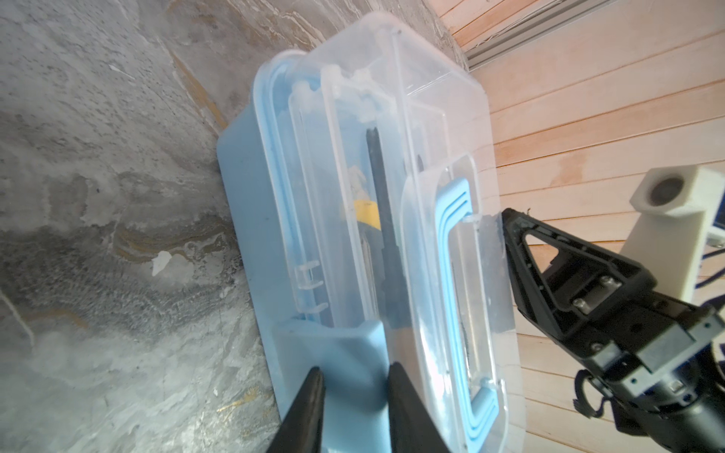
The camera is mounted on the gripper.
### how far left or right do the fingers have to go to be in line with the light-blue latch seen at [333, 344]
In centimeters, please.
left 0.7

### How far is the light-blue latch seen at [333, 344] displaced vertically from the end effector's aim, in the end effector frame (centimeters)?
up 1.6

